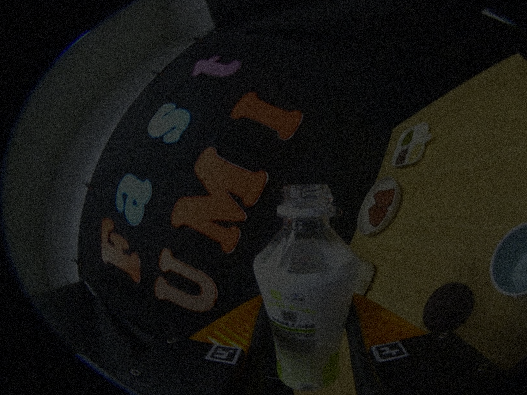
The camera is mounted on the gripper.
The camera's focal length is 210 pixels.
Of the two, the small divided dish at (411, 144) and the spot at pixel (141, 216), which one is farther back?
spot at pixel (141, 216)
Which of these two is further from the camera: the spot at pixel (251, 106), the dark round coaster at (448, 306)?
spot at pixel (251, 106)
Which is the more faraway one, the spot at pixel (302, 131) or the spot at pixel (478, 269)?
spot at pixel (302, 131)
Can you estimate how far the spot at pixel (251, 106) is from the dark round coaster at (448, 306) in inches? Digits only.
36.4
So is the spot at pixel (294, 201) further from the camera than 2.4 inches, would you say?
Yes.
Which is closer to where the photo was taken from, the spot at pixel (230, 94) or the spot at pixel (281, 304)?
spot at pixel (281, 304)
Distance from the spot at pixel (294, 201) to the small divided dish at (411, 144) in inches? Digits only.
22.5
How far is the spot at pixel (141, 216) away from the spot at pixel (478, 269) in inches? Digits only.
41.1
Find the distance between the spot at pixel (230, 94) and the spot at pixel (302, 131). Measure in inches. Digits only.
15.0
